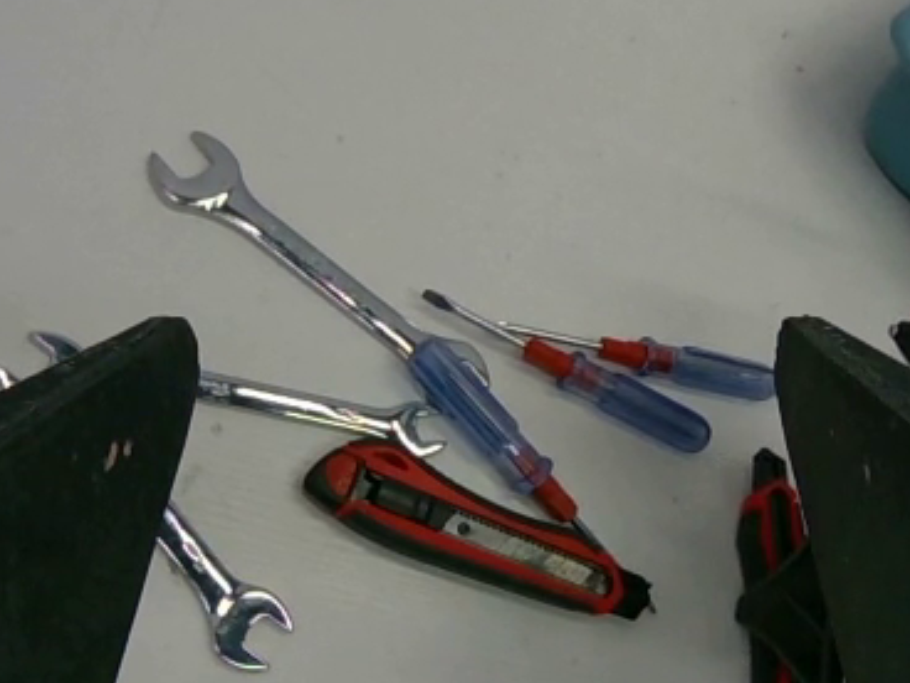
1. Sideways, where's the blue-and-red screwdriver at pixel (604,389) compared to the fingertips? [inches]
right: 1.8 inches
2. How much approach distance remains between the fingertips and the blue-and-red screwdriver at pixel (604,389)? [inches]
~6.0 inches
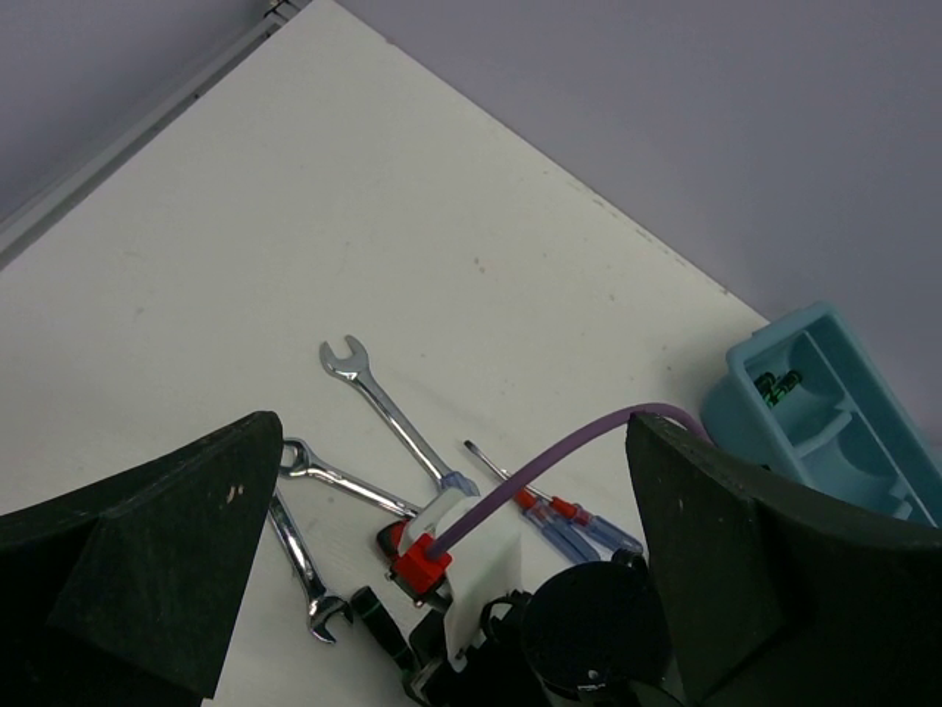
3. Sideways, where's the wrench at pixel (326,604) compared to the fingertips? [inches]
left: 3.7 inches
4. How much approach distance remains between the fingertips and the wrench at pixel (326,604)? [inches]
~1.3 inches
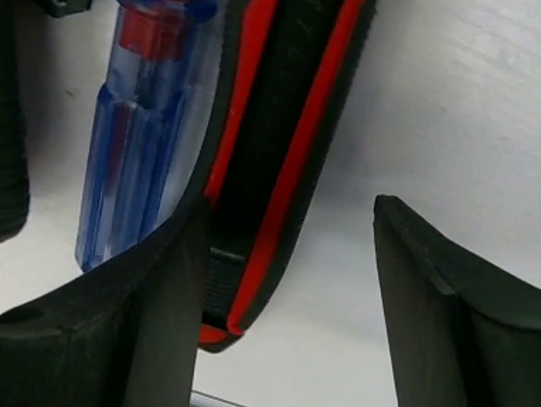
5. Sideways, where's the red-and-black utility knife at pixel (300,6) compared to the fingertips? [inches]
right: 0.1 inches
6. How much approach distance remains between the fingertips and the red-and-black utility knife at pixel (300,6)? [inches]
~0.5 inches
